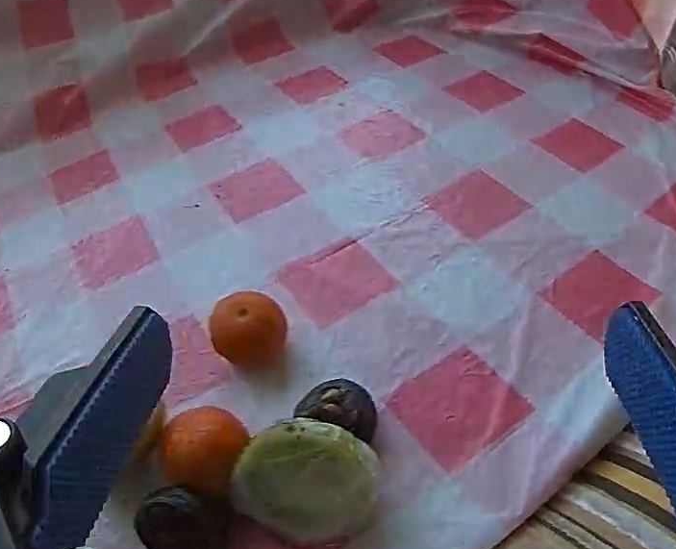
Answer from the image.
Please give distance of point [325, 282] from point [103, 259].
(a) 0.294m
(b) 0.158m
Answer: (b) 0.158m
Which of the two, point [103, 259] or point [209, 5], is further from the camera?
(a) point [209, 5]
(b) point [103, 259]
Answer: (a) point [209, 5]
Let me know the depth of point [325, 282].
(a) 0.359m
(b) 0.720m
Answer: (a) 0.359m
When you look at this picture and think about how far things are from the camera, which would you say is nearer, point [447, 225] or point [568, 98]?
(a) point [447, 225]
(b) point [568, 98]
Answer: (a) point [447, 225]
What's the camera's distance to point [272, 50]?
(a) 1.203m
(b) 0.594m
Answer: (b) 0.594m
